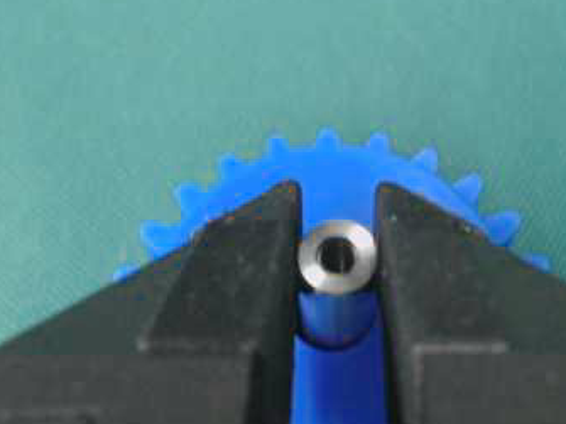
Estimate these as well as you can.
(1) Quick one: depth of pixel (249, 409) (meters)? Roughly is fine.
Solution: Approximately 0.09 meters.
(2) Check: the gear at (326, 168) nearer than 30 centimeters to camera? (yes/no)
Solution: Yes.
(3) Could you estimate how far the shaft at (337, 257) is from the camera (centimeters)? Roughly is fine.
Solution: That's 14 centimeters.
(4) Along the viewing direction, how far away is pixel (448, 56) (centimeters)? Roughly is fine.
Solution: That's 24 centimeters.
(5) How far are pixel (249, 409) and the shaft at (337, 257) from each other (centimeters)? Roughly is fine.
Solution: Roughly 5 centimeters in a straight line.
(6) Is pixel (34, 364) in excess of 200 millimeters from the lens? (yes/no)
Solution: No.
